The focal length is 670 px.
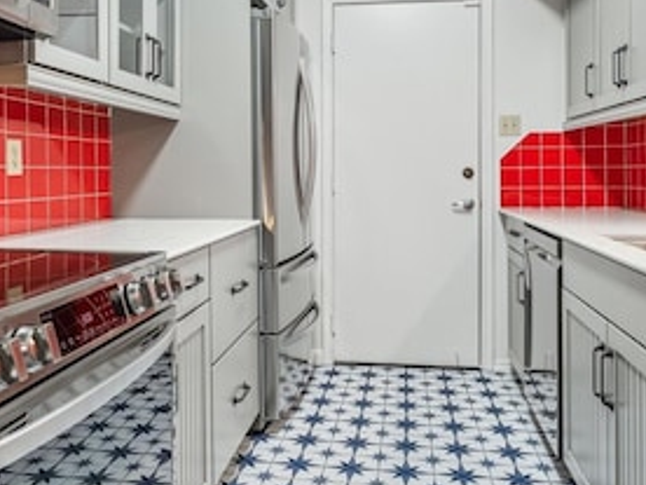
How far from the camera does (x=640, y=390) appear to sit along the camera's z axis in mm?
1547

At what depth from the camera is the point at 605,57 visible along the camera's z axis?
2638 millimetres

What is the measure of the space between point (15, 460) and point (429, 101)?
285 cm

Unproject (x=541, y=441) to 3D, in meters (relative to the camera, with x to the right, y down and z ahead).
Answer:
(0.83, 0.74, 2.63)

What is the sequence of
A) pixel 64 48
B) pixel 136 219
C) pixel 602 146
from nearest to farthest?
pixel 64 48 < pixel 136 219 < pixel 602 146

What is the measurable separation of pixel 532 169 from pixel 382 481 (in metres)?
1.82

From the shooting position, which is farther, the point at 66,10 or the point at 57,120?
the point at 57,120

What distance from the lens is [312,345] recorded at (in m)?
3.51

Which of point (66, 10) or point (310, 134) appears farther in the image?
point (310, 134)

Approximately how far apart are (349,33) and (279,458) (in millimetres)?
2118

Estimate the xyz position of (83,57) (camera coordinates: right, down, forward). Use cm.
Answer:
(-64, -50, 173)

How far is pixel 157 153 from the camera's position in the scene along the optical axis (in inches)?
102

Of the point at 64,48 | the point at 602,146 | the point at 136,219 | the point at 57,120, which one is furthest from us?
the point at 602,146

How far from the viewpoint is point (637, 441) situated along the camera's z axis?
5.17 ft

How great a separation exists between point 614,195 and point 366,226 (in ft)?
4.15

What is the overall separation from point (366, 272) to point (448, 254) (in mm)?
439

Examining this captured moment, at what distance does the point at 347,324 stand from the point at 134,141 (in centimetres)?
157

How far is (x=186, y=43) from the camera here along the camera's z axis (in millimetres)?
2528

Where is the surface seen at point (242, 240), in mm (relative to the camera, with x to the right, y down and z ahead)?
(-288, -17, 2368)

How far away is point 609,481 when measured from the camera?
1.79 meters

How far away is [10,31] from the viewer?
1.43 m

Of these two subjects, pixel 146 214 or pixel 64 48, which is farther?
pixel 146 214

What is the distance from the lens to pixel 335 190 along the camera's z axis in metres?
3.53
